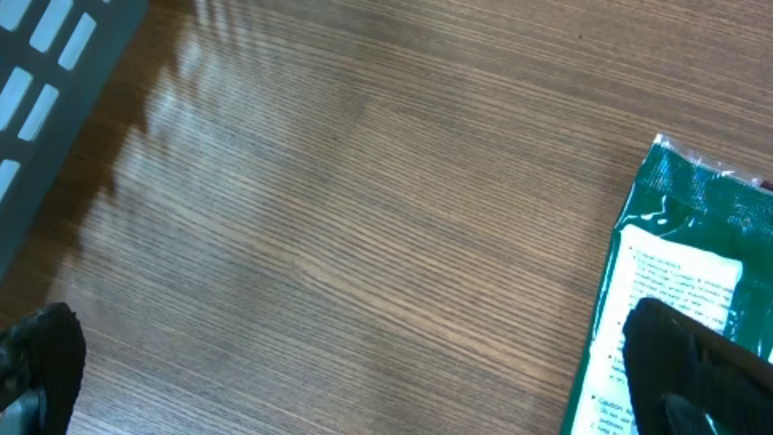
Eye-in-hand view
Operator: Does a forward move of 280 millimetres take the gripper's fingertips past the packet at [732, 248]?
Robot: yes
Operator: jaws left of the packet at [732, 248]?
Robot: yes
